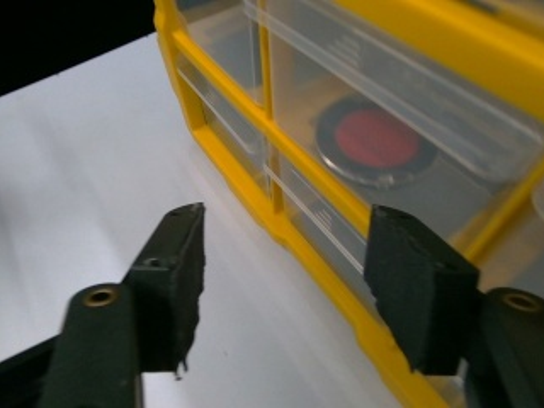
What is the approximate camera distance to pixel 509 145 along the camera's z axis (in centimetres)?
9.7

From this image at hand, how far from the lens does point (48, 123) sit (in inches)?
15.81

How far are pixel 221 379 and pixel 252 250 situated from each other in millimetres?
98

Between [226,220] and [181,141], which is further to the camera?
[181,141]

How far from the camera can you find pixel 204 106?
323 mm

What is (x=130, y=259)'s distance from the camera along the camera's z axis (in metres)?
0.300

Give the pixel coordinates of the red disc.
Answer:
[376,136]

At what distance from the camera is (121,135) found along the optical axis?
0.384 meters

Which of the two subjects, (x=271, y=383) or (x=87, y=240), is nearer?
(x=271, y=383)

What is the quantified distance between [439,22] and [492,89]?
0.067 ft

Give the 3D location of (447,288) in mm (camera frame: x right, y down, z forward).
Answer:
(32, 15, 69)

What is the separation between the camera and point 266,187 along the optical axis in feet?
0.962

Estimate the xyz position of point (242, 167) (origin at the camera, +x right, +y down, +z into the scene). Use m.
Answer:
(-0.026, -0.031, 0.316)

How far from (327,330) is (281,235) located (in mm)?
75

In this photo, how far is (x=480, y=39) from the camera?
0.086 m

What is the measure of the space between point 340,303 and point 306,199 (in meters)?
0.084

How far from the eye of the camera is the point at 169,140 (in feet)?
1.230

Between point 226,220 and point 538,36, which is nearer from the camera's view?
point 538,36
